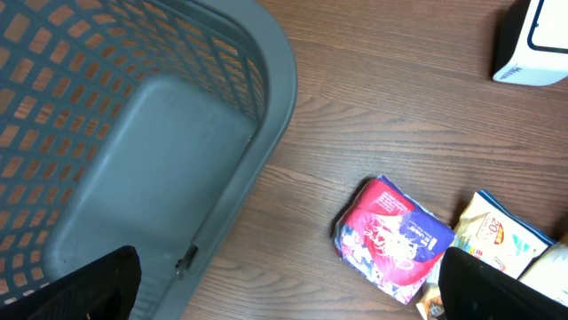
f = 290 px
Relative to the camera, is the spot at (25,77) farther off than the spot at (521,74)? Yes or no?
No
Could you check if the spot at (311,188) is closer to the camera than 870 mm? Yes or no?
Yes
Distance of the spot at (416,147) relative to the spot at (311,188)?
roughly 177 mm
